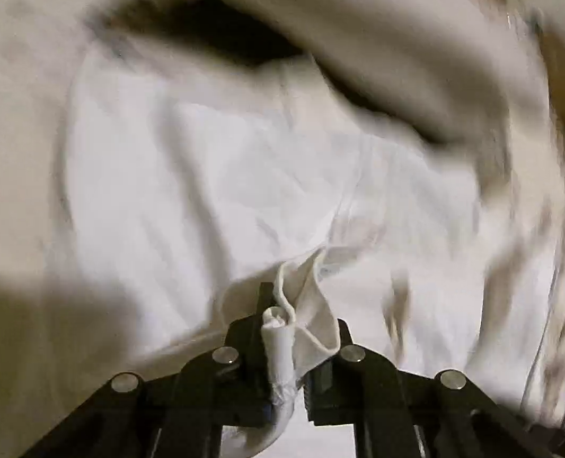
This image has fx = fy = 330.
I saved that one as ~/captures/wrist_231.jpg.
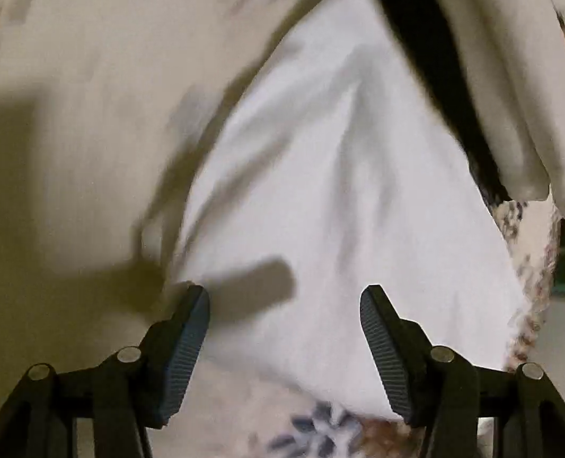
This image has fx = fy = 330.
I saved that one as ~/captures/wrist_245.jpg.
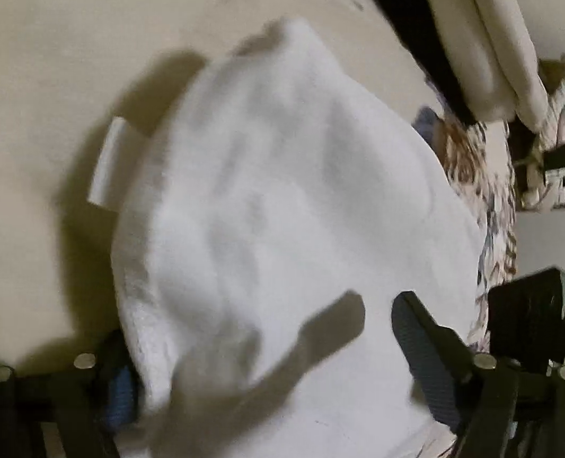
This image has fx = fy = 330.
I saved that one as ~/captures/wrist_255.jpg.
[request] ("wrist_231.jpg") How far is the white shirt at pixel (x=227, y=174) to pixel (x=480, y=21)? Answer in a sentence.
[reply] The segment joining the white shirt at pixel (x=227, y=174) and pixel (x=480, y=21) has a length of 22.7 cm.
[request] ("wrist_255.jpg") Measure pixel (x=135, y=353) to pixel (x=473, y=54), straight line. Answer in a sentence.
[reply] Measured point to point, pixel (x=135, y=353) and pixel (x=473, y=54) are 30.1 cm apart.
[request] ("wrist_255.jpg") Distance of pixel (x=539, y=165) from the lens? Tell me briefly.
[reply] Pixel (x=539, y=165) appears at a camera distance of 120.7 cm.
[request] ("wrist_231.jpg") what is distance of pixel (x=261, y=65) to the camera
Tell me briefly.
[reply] Pixel (x=261, y=65) has a depth from the camera of 20.1 cm.
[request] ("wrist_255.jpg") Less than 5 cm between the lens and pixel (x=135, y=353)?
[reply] Nope.
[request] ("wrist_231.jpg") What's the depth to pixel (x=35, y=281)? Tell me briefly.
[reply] In camera coordinates, pixel (x=35, y=281) has a depth of 12.0 cm.
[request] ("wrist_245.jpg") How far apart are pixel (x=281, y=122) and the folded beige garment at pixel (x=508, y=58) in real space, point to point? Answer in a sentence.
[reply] The distance of pixel (x=281, y=122) from the folded beige garment at pixel (x=508, y=58) is about 18.9 cm.
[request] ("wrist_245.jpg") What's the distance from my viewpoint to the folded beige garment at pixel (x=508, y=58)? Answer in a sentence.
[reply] The distance between the lens and the folded beige garment at pixel (x=508, y=58) is 17.9 cm.
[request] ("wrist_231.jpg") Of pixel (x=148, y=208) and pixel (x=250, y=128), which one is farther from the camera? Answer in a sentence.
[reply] Seen from the camera, of pixel (x=250, y=128) and pixel (x=148, y=208) the further one is pixel (x=250, y=128).
